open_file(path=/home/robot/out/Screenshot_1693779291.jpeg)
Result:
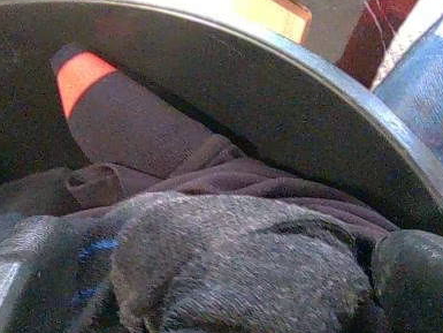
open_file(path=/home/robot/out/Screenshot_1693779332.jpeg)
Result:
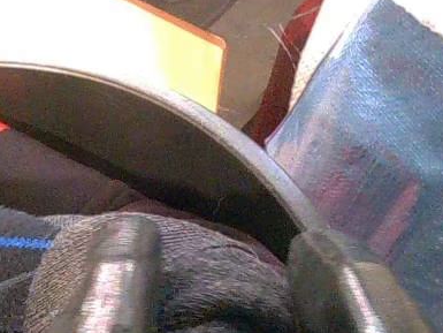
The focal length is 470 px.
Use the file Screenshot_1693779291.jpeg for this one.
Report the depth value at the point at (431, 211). About 14.6 cm.
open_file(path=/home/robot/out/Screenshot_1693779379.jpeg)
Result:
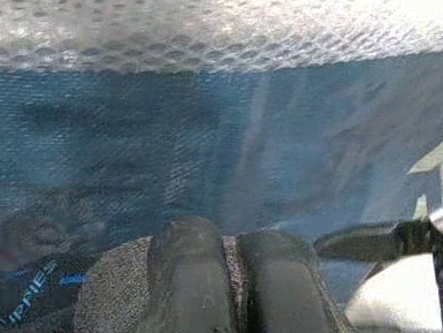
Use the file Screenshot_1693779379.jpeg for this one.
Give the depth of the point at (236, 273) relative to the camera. 8.6 cm.
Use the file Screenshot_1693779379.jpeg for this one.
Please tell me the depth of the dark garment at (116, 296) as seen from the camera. 11.2 cm from the camera.
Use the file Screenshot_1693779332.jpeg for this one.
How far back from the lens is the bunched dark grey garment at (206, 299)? Maybe 8.9 cm.
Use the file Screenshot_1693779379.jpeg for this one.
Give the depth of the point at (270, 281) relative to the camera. That's 7.2 cm.
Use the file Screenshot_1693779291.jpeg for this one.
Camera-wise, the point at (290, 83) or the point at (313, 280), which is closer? The point at (313, 280), it seems.
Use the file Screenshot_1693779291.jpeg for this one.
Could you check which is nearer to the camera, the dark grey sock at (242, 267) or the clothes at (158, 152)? That's the dark grey sock.
